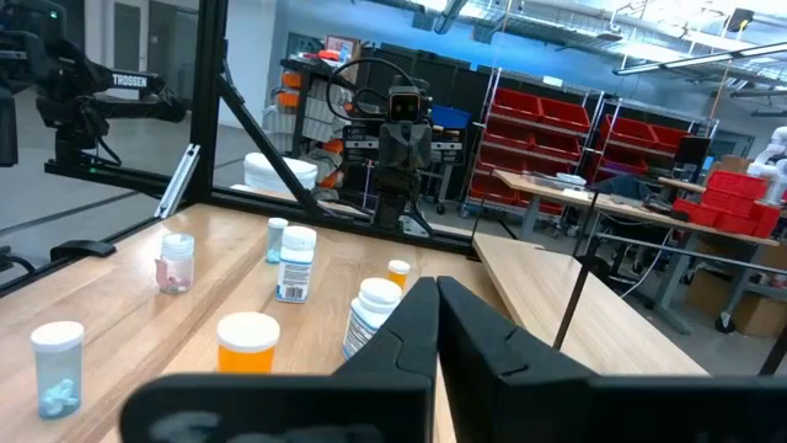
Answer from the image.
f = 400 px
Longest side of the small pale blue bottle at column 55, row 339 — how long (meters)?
About 0.065 meters.
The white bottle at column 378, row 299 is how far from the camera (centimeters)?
About 35.8 centimeters.
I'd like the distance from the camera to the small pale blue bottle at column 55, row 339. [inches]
About 10.0 inches.
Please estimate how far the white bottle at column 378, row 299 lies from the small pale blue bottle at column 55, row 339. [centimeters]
About 22.9 centimeters.
